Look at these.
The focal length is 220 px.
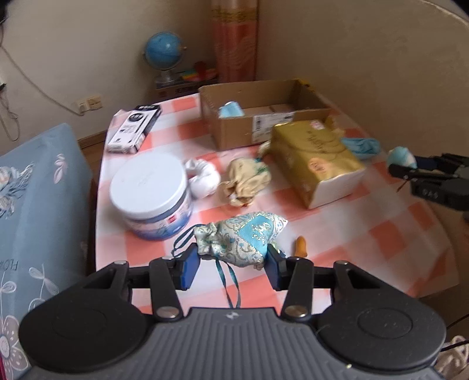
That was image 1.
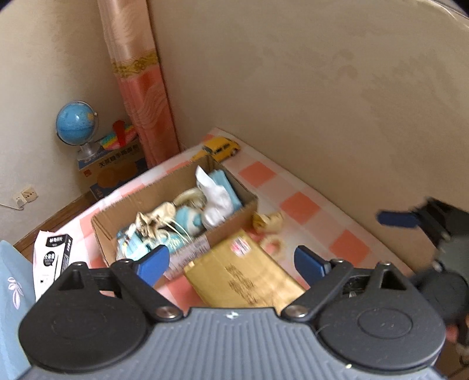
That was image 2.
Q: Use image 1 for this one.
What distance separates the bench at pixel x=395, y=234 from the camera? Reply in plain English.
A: I'd estimate 0.266 m.
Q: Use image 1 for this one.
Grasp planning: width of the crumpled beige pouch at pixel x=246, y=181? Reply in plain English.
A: Maybe 0.060 m.
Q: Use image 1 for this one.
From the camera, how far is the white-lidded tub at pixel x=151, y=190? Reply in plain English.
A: Looks like 0.238 m.
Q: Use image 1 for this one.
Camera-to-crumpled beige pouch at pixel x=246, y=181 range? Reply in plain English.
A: 0.295 m or so.
